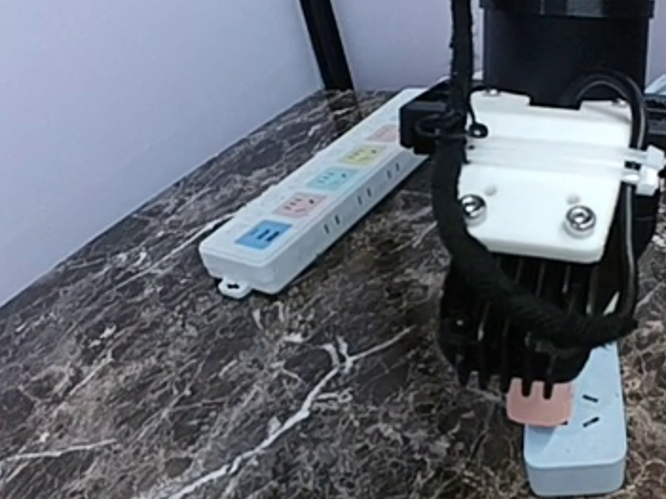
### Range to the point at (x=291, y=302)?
44.9 cm

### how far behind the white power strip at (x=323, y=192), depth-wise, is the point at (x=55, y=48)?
9.5 cm

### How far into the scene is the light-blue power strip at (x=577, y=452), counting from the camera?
24.7 cm

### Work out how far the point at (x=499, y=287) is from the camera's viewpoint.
12.9 cm

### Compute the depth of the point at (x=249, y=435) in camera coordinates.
35.1 cm

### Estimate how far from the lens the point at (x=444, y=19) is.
75.2 cm

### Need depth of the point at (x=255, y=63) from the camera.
80.3 cm

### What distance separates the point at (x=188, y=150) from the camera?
75.0 cm

